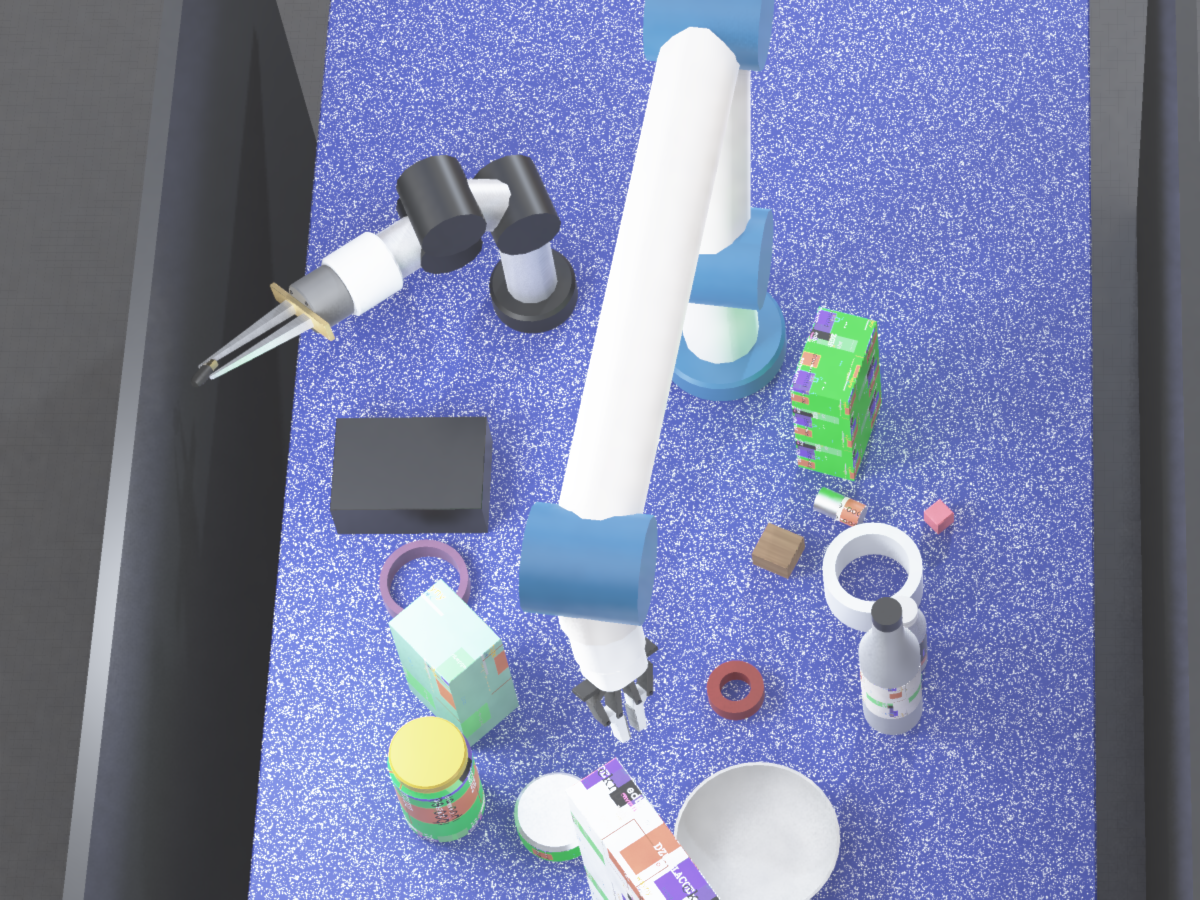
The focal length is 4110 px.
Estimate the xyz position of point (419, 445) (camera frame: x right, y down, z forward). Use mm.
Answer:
(-187, -5, 4260)

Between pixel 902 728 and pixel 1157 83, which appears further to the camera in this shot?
pixel 1157 83

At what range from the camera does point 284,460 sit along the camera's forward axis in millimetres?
4909

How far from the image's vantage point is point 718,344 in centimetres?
426.3

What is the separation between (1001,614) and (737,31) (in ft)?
2.236

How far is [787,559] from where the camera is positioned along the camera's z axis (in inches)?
165.32

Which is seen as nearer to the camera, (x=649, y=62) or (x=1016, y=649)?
(x=1016, y=649)

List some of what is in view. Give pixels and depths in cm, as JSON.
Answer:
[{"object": "bowl", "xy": [760, 833], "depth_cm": 408.8}, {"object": "can", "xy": [547, 818], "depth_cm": 408.2}]

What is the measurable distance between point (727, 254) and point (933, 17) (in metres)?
0.536

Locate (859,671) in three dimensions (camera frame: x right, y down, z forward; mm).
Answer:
(263, 224, 4163)

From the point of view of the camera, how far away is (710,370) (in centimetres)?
429.7

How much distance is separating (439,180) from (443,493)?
328 millimetres

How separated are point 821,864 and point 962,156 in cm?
83.5

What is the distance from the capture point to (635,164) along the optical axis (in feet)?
12.840

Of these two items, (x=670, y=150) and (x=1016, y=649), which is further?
(x=1016, y=649)

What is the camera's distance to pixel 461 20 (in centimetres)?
456.6

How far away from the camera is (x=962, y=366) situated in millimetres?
4312

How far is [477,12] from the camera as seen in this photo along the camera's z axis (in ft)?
14.989
